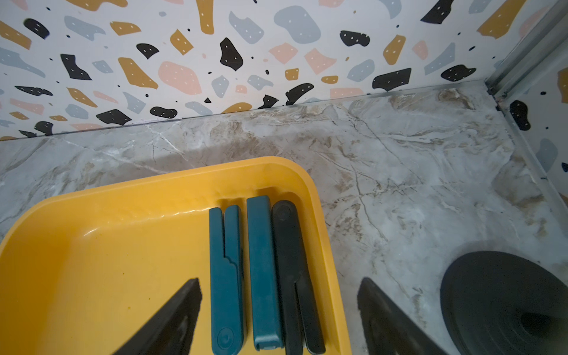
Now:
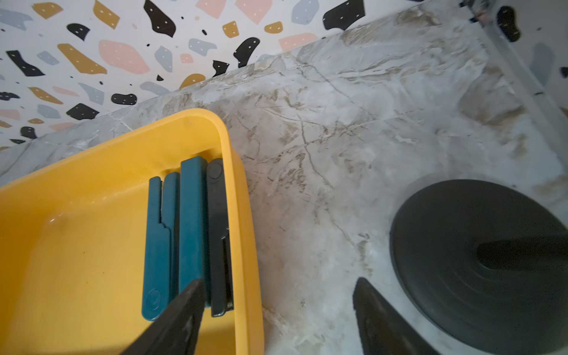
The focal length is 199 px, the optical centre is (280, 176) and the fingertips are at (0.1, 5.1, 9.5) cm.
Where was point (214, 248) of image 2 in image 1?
[286, 291]
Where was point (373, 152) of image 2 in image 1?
[422, 213]
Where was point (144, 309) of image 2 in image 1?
[214, 346]
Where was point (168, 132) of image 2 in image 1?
[245, 172]
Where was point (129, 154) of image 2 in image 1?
[195, 185]
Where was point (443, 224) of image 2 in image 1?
[491, 291]
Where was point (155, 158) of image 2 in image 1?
[217, 189]
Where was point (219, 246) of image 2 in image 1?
[291, 290]
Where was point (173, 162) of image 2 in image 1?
[231, 194]
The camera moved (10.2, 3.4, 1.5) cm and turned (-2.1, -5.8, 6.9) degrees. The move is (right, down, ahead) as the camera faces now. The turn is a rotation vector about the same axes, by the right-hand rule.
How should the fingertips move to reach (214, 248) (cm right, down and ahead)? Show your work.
In image 1: (286, 291)
Lens distortion: small
Corrected for the turn = (286, 291) rotated by (2.1, 5.8, -6.9) degrees = (319, 280)
Disparity in x = 319 − 214 = 105 px
Pixels from centre = 319 − 280 = 39 px
Depth = (focal length × move right − pixels from centre × move ahead) / disparity = (199 × 10.2 − 39 × 1.5) / 105 = (2029.8 − 58.5) / 105 = 1971.3 / 105 = 18.8 cm
Right of the camera ≈ -6.1 cm
Down from the camera ≈ 6.4 cm
From the fingertips = (right, down, depth) − fingertips = (-6.1, 6.4, 18.8) − (0.1, 5.1, 9.5) = (-6.2, 1.3, 9.3) cm
Would closing now pinch that exact spot? no
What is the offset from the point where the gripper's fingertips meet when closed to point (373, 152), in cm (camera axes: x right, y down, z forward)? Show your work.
In image 1: (422, 213)
Lens distortion: small
Corrected for the turn = (422, 213) rotated by (2.1, 5.8, -6.9) degrees = (457, 188)
Disparity in x = 457 − 373 = 84 px
Pixels from centre = 457 − 280 = 177 px
Depth = (focal length × move right − pixels from centre × move ahead) / disparity = (199 × 10.2 − 177 × 1.5) / 84 = (2029.8 − 265.5) / 84 = 1764.3 / 84 = 21.0 cm
Right of the camera ≈ 9.8 cm
Down from the camera ≈ -2.3 cm
From the fingertips = (right, down, depth) − fingertips = (9.8, -2.3, 21.0) − (0.1, 5.1, 9.5) = (9.7, -7.4, 11.5) cm
Would closing now pinch that exact spot? no
